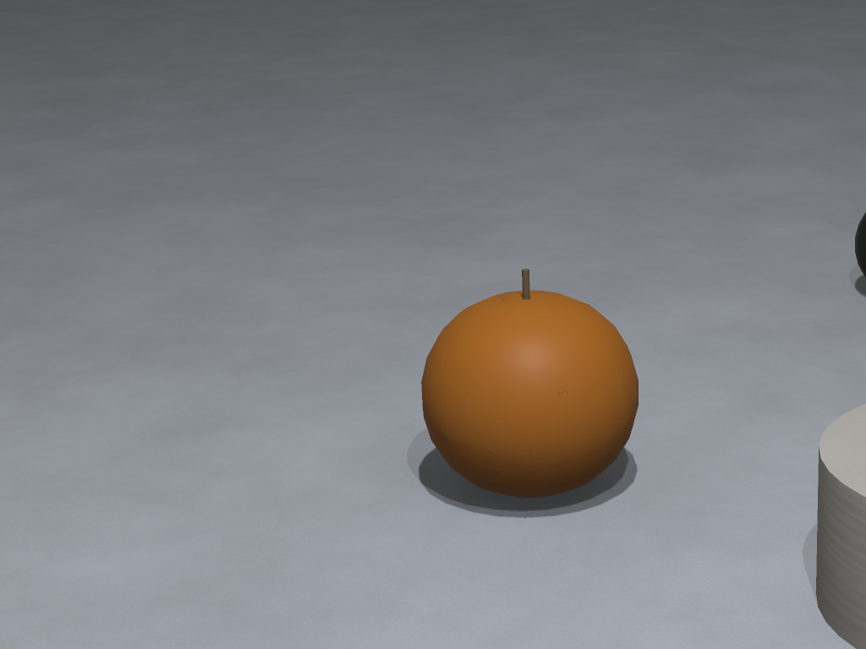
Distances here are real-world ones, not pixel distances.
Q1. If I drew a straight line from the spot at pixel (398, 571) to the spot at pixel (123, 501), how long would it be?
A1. 4.6 inches

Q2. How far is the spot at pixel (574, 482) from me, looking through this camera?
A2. 25.2 inches

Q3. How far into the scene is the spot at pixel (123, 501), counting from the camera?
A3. 26.4 inches

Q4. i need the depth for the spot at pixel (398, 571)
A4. 24.0 inches

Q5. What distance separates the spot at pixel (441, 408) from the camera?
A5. 25.0 inches

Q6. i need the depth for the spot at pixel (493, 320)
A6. 25.0 inches

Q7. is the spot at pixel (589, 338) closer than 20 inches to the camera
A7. No

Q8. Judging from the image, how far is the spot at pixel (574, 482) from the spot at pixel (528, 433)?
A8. 1.1 inches

